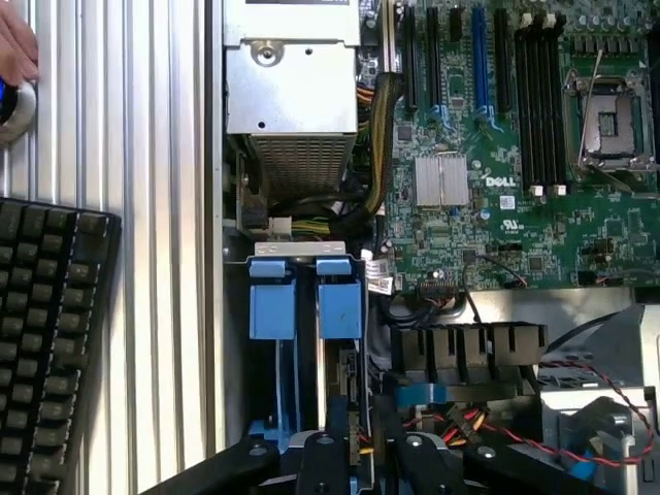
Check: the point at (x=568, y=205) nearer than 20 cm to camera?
no
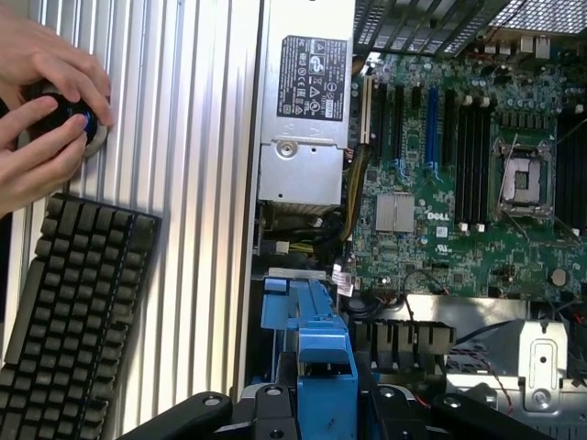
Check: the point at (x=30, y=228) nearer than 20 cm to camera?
no
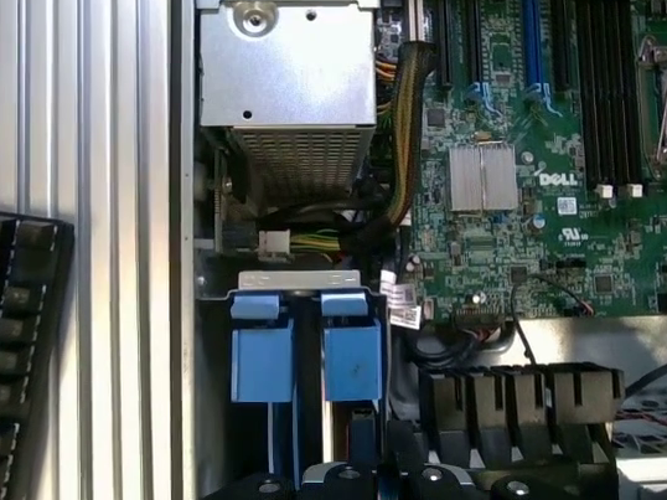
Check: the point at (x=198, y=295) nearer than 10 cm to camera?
no
